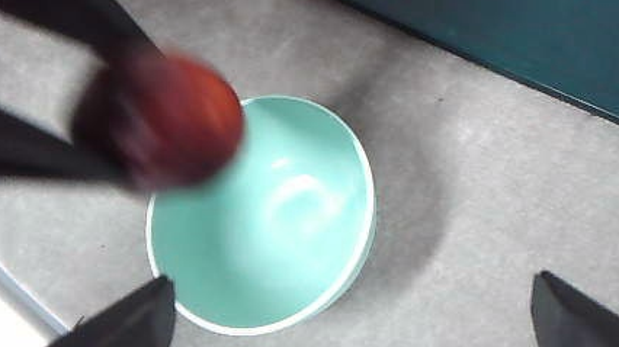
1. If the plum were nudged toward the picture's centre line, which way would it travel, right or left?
right
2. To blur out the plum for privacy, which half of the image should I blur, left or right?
left
